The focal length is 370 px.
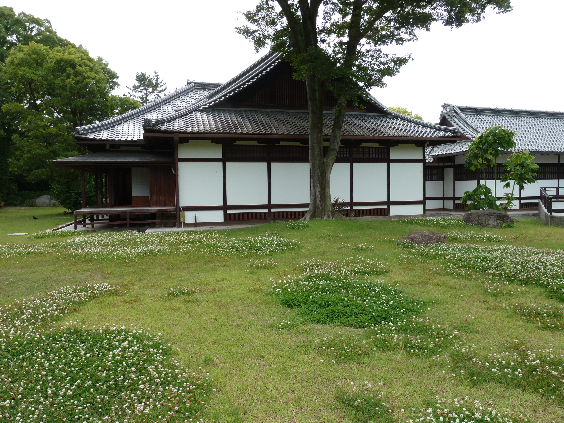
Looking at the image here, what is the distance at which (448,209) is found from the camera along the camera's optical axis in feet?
81.0

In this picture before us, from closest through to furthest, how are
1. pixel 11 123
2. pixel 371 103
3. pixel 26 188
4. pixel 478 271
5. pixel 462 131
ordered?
1. pixel 478 271
2. pixel 371 103
3. pixel 462 131
4. pixel 11 123
5. pixel 26 188

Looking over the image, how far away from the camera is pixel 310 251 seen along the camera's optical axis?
10.1 meters

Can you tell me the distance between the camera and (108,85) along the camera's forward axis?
2706 centimetres

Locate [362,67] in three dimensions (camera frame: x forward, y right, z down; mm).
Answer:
(14172, 3110, -5594)

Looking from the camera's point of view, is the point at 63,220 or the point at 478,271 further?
the point at 63,220

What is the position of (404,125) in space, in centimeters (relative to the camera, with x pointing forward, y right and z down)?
(1895, 638, -445)

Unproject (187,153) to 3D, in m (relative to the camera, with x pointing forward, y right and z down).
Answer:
(15.61, -4.04, -2.46)

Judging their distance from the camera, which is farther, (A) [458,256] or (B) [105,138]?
(B) [105,138]

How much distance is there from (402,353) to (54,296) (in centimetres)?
568

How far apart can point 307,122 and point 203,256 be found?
32.5 ft

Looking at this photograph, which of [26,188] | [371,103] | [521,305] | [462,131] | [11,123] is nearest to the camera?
[521,305]

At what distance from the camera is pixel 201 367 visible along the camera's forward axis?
3.89 metres

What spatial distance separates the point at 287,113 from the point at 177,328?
14.7 meters

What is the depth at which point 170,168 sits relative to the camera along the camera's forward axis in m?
16.6

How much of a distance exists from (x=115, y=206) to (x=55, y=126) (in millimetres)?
13823

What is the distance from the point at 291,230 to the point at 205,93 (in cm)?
1292

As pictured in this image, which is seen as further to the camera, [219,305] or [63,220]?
[63,220]

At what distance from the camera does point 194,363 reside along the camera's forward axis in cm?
400

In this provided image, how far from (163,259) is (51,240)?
19.6ft

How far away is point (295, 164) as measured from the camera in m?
17.2

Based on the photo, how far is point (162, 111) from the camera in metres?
19.0

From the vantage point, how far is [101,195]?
19844mm
